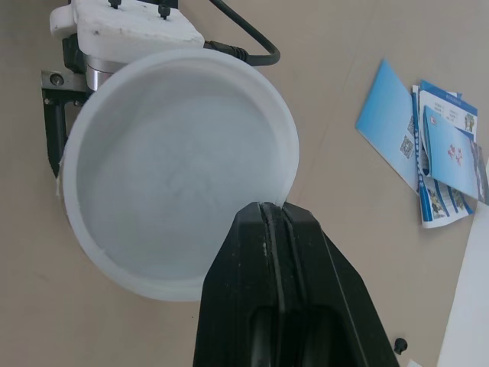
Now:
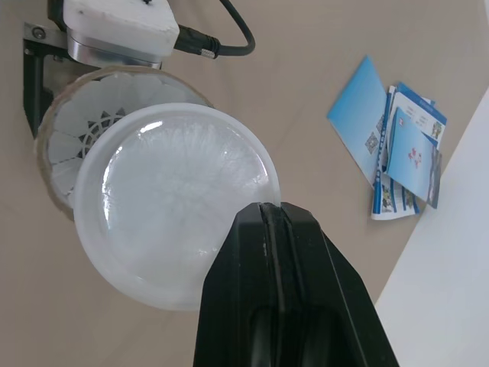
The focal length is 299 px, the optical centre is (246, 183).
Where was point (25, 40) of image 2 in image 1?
[44, 90]
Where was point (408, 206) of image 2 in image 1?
[459, 208]
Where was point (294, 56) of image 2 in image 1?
[311, 69]
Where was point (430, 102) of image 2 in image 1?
[457, 95]
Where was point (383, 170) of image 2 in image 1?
[426, 173]
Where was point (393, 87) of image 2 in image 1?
[416, 86]
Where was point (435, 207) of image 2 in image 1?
[487, 204]
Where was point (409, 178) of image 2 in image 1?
[455, 177]
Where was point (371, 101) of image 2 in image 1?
[397, 103]
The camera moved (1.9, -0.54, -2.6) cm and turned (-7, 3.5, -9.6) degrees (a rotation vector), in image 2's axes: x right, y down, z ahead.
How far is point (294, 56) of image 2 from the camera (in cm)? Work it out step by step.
Match in image 1: (311, 69)
Lens distortion: small
Corrected for the turn = (311, 69) rotated by (7, -3.5, 9.6) degrees = (317, 39)
Parallax in x = 317 - 294 = 23 px
Pixels from centre = 317 - 246 = 71 px
Depth = (focal length * move right - pixels from centre * move ahead) / parallax = (299 * 1.9 - 71 * (-2.6)) / 23 = (568.1 - (-184.6)) / 23 = 752.7 / 23 = 32.7 cm
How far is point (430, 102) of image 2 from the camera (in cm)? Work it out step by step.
Match in image 1: (457, 95)
Lens distortion: small
Corrected for the turn = (457, 95) rotated by (7, -3.5, 9.6) degrees = (452, 94)
Parallax in x = 452 - 430 = 22 px
Pixels from centre = 452 - 246 = 206 px
Depth = (focal length * move right - pixels from centre * move ahead) / parallax = (299 * 1.9 - 206 * (-2.6)) / 22 = (568.1 - (-535.6)) / 22 = 1103.7 / 22 = 50.2 cm
